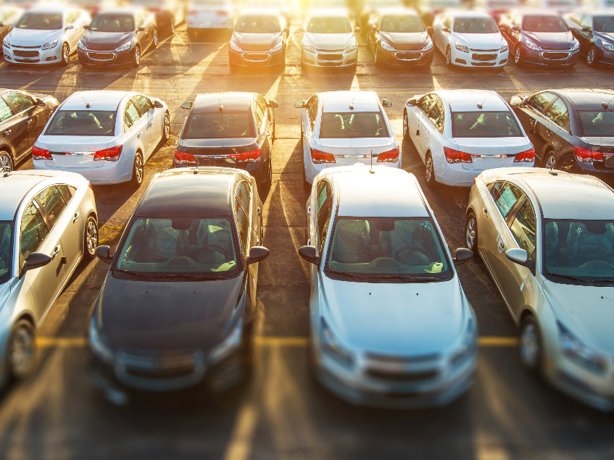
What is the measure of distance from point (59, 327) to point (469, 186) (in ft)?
23.7

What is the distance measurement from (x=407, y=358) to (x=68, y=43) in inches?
701

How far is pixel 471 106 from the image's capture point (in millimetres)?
10571

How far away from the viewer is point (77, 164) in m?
9.66

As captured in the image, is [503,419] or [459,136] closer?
[503,419]

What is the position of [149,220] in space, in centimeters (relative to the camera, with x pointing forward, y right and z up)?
(636, -184, 11)

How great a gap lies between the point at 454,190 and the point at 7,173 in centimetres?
774

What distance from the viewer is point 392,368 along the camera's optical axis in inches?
193

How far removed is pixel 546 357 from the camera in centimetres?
554

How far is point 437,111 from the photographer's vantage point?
1095cm

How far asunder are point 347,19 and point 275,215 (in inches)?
457

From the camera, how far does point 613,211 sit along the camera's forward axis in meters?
6.80

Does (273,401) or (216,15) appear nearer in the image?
(273,401)

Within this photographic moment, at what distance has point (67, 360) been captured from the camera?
19.2ft

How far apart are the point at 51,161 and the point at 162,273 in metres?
5.02

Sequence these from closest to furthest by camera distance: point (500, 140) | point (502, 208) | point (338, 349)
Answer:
1. point (338, 349)
2. point (502, 208)
3. point (500, 140)

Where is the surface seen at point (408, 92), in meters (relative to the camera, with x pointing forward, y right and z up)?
(16.84, 3.07, 4.18)

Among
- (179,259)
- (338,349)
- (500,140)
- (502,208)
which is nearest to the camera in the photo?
(338,349)

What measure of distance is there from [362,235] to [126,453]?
338cm

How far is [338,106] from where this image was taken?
34.5 ft

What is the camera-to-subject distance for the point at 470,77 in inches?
719

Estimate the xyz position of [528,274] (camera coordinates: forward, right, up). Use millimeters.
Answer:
(6414, 2529, -506)

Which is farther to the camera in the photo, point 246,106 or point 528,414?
point 246,106
